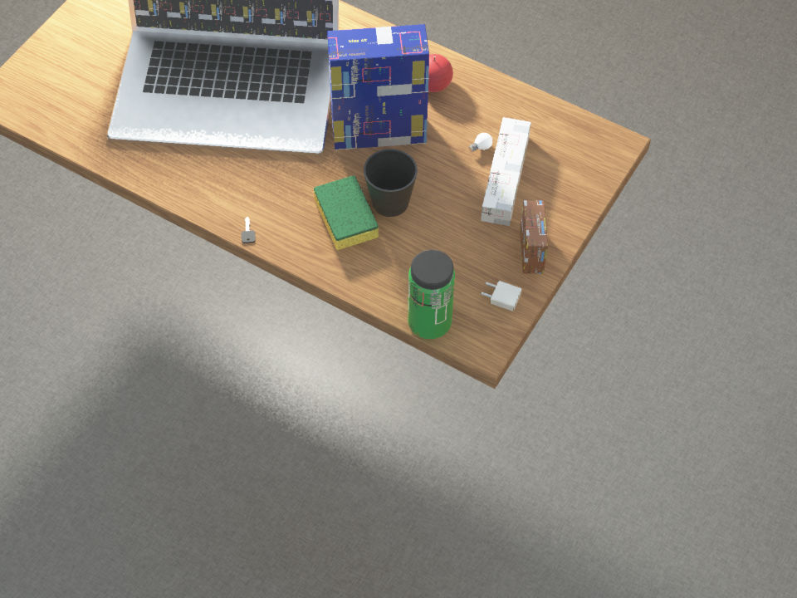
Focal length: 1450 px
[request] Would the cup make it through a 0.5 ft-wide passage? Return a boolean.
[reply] true
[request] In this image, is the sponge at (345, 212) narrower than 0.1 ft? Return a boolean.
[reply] false
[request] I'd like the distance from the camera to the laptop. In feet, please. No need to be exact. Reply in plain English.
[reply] Maybe 8 ft.
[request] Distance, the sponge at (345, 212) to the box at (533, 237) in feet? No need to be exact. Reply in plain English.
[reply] They're about 1 ft apart.
